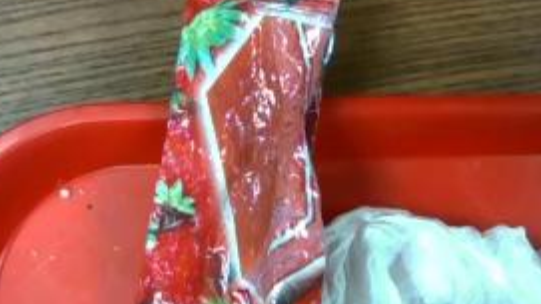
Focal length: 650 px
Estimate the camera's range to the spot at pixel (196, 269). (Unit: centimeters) 13.3 centimeters
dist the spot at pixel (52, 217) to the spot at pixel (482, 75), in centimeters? 11.3 centimeters
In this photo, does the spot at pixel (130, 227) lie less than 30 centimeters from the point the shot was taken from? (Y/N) Y
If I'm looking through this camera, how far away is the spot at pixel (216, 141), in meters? 0.135 meters
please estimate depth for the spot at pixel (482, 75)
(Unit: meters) 0.165 meters
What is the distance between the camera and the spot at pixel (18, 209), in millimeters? 160 millimeters
